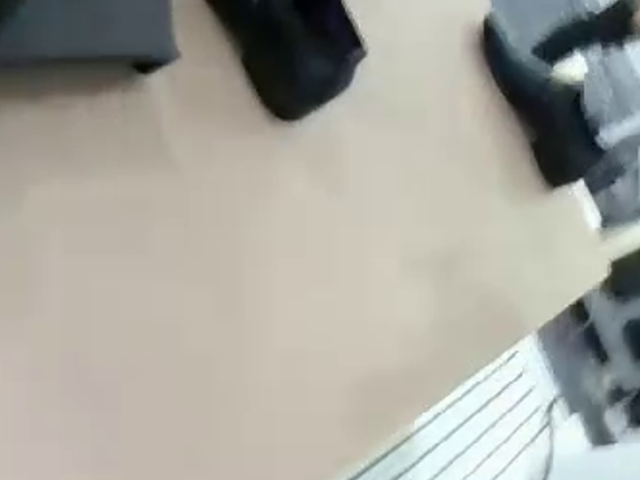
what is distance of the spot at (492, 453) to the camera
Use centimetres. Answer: about 88.1 centimetres
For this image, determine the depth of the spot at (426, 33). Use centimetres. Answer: about 88.5 centimetres
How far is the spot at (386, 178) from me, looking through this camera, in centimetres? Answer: about 72.2 centimetres
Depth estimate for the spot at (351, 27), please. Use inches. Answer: about 24.7 inches
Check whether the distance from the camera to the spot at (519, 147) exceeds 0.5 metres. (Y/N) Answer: Y
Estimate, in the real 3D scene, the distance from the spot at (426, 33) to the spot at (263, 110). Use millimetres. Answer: about 345 millimetres
